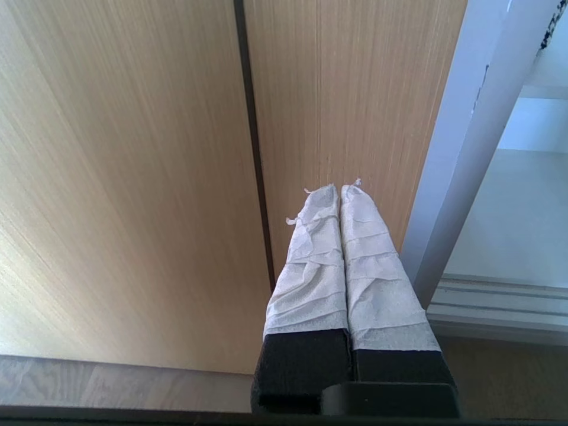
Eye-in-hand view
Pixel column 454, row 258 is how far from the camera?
86.8 centimetres

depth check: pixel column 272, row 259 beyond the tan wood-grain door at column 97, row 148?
Yep

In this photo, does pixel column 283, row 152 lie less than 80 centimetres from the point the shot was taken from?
Yep

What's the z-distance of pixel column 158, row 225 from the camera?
45.0 centimetres

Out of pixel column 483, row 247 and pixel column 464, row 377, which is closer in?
Pixel column 464, row 377

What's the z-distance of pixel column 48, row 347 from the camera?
77.1 centimetres

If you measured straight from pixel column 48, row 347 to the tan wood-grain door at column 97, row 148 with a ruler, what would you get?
58.8 centimetres

